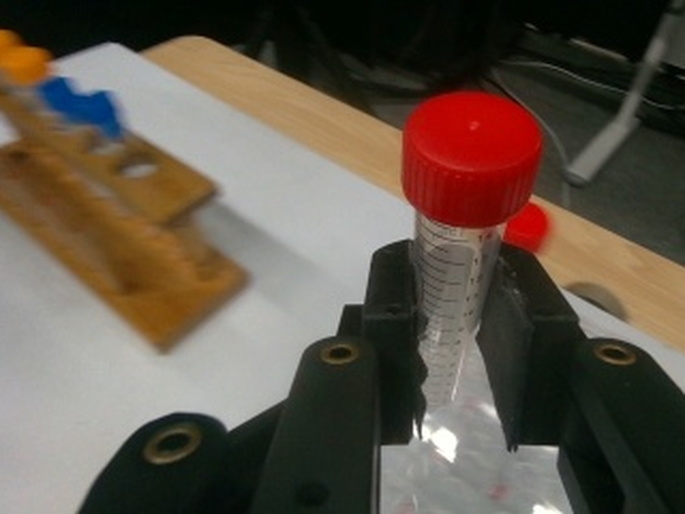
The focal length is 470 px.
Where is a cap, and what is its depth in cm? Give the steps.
Location: (472, 144)
Opposite edges: (403, 159), (538, 159)
Size in the image = 538 − 403 = 135 px
Actual size ≈ 1.7 cm
Depth = focal length × actual size ÷ size in the image = 470 × 1.7 ÷ 135 = 5.9 cm
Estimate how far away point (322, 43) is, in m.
1.42
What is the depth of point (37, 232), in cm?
30.3
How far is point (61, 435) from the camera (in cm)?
23.6
